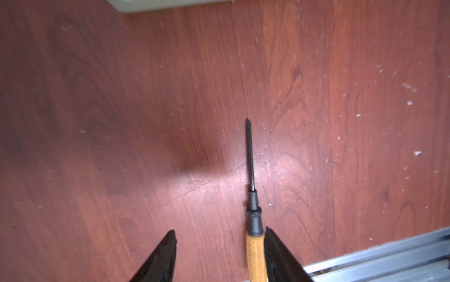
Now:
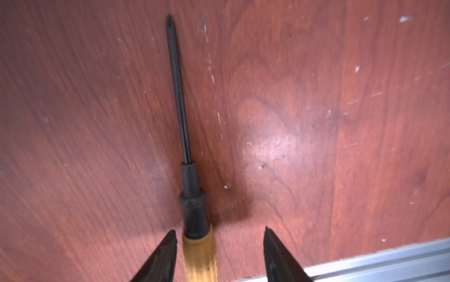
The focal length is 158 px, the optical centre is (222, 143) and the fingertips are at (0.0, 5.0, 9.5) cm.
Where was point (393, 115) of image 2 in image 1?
[361, 159]
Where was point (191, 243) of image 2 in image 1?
[253, 239]
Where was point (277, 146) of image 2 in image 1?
[299, 179]
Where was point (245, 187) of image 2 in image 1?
[281, 204]
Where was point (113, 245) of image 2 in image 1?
[197, 245]
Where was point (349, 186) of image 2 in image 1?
[343, 202]
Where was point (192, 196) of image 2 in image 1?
[255, 210]
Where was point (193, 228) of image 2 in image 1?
[255, 230]
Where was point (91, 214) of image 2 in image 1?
[189, 224]
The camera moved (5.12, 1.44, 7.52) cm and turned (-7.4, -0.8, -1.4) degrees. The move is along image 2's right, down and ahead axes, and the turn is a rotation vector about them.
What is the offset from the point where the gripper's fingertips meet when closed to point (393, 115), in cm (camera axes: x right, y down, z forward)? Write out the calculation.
Same point in image 1: (361, 159)
Lens distortion: small
Without the rotation = (361, 159) rotated by (7.4, 0.8, 1.4) degrees = (364, 142)
Shift in x = 364 - 393 = -29 px
Pixels from centre = 364 - 222 = 142 px
Depth = (focal length * move right - pixels from centre * move ahead) / shift = (158 * 5.12 - 142 * 7.52) / (-29) = (808.96 - 1067.84) / (-29) = -258.88 / (-29) = 8.9 cm
Right of the camera = (x - centre x) * depth / focal length = (393 - 222) * 8.9 / 158 = 9.6 cm
Down from the camera = (y - centre y) * depth / focal length = (115 - 143) * 8.9 / 158 = -1.6 cm
From the fingertips = (right, down, depth) - fingertips = (9.6, -1.6, 8.9) - (0.0, 5.0, 9.5) = (9.6, -6.6, -0.6) cm
Between the fingers? no
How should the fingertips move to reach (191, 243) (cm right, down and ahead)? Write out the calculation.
Same point in image 1: (253, 239)
Lens distortion: small
Without the rotation = (253, 239) rotated by (7.4, 0.8, 1.4) degrees = (251, 214)
Shift in x = 251 - 191 = 60 px
Pixels from centre = 251 - 222 = 29 px
Depth = (focal length * move right - pixels from centre * move ahead) / shift = (158 * 5.12 - 29 * 7.52) / 60 = (808.96 - 218.08) / 60 = 590.88 / 60 = 9.8 cm
Right of the camera: about -1.9 cm
Down from the camera: about 5.8 cm
From the fingertips = (right, down, depth) - fingertips = (-1.9, 5.8, 9.8) - (0.0, 5.0, 9.5) = (-1.9, 0.8, 0.3) cm
Between the fingers? yes
